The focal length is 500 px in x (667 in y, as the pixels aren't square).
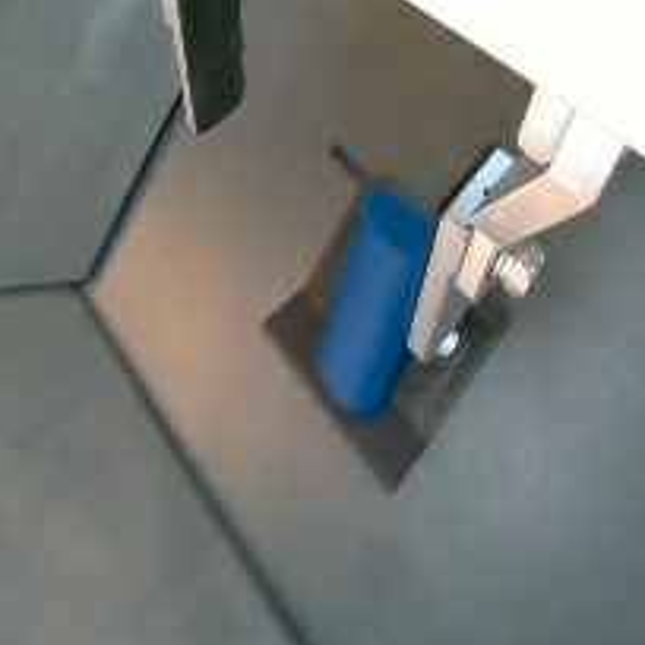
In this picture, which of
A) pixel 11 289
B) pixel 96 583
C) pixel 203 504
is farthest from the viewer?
pixel 11 289

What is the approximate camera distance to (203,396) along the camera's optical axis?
1.309 ft

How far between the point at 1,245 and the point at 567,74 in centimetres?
46.6

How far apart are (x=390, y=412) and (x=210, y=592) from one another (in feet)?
0.54

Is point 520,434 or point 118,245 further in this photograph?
point 118,245

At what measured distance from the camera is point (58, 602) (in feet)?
1.11

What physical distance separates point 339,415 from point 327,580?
102mm

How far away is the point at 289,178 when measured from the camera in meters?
0.38

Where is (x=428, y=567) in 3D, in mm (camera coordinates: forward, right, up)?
(335, 69, -121)

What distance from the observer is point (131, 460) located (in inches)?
15.32

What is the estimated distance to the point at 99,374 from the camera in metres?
0.41

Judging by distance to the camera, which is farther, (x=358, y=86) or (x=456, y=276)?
(x=358, y=86)

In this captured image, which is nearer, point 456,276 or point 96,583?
point 456,276

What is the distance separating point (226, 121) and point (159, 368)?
16.6 cm

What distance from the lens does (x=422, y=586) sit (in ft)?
1.10

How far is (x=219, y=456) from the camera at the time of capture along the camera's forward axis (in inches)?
15.48

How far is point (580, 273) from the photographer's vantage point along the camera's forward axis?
30.6cm

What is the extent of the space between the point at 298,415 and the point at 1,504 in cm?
22.9

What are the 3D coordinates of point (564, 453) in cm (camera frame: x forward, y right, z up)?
(30.7, 14.5, -5.9)

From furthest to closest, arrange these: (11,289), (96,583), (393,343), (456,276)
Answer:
(11,289) → (96,583) → (393,343) → (456,276)

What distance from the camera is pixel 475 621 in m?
0.32

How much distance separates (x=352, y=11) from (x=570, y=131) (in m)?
0.31

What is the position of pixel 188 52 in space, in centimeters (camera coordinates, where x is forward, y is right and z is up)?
(14.1, -4.0, 6.0)
